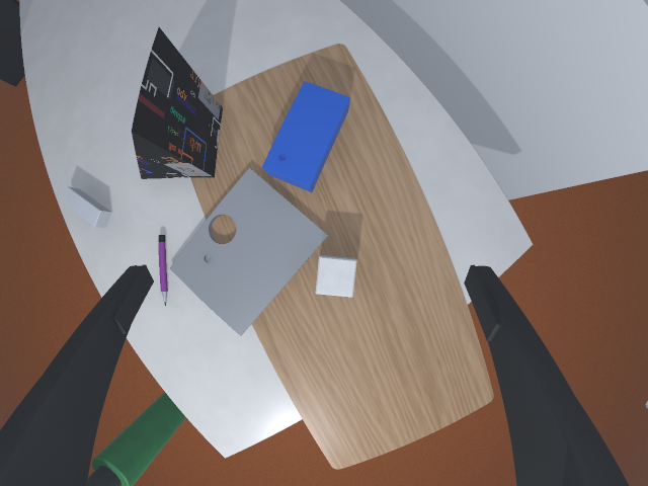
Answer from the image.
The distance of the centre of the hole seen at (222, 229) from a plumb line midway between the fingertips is 0.119 m.
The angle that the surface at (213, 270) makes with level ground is 0 deg.
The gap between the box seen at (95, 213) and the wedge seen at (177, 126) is 0.067 m.
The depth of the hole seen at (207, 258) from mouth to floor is 0.005 m.
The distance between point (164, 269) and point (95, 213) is 0.132 m.
